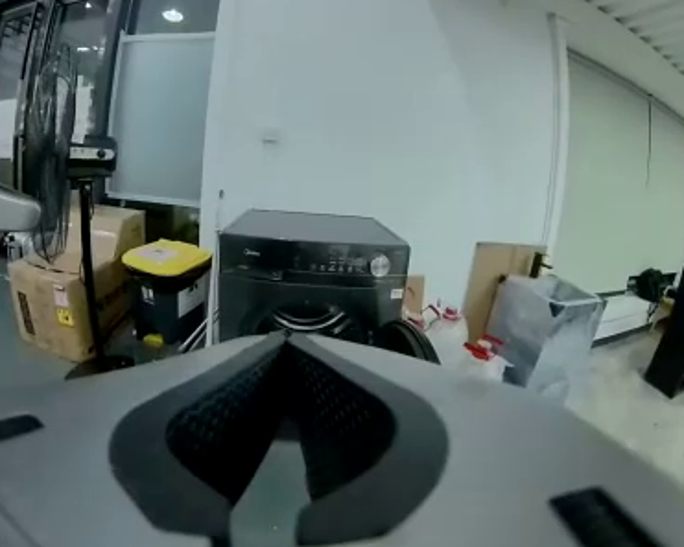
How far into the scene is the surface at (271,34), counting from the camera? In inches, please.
About 44.6 inches from the camera.
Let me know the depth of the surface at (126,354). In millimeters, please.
About 1264 millimeters from the camera.
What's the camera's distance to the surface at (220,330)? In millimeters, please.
I'd estimate 892 millimeters.
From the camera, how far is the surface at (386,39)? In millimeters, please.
Depth: 1238 millimeters.
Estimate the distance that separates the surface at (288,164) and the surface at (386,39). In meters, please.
About 0.937 meters apart.
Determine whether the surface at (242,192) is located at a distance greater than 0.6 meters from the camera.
Yes.
